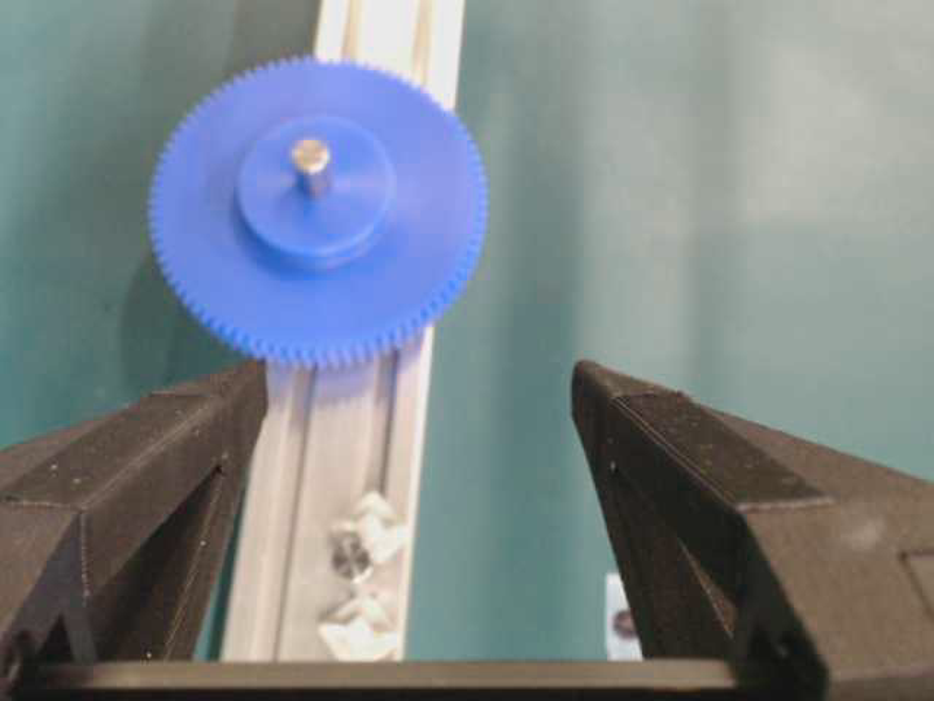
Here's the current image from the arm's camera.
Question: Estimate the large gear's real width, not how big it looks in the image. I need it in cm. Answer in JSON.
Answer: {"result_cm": 12.6}

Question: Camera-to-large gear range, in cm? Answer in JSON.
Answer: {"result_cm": 34.2}

